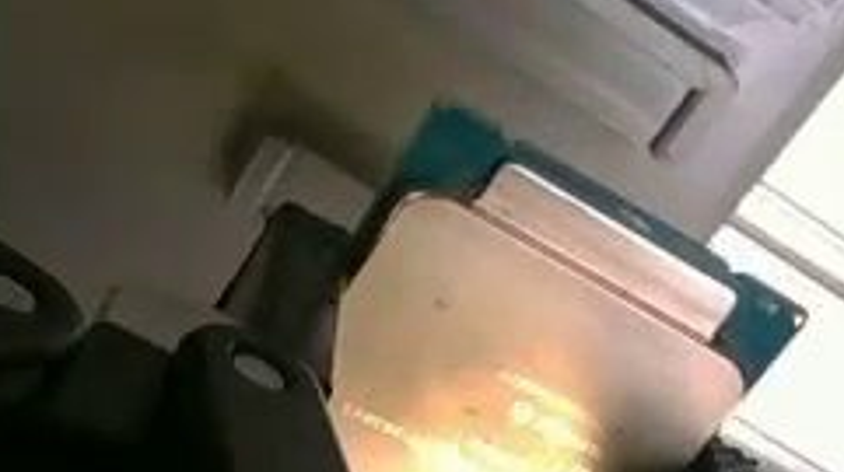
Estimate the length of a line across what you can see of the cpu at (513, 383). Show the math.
Real span ≈ 3.7 cm
Edges: (343, 274), (644, 468)
Span in pixels = √((644 − 343)² + (468 − 274)²) = 358 px
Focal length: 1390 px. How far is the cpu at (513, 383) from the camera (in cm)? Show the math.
Depth = focal length × real span / span in pixels = 1390 × 3.7 / 358 = 14.4 cm
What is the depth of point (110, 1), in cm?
21.7
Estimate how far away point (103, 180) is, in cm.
23.3
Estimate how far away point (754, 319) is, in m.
0.140
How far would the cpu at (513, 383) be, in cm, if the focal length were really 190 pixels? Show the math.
Depth = focal length × real span / span in pixels = 190 × 3.7 / 358 = 2.0 cm
